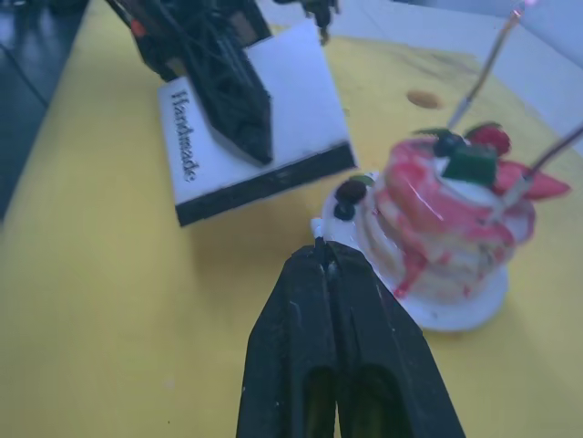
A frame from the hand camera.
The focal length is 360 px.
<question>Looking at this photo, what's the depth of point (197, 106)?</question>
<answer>16.5 centimeters</answer>
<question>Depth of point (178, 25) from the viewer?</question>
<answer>16.0 centimeters</answer>
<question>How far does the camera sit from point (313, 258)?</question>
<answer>8.3 centimeters</answer>
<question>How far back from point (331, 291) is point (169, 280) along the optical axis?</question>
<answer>10.6 centimeters</answer>
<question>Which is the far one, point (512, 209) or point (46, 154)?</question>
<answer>point (46, 154)</answer>
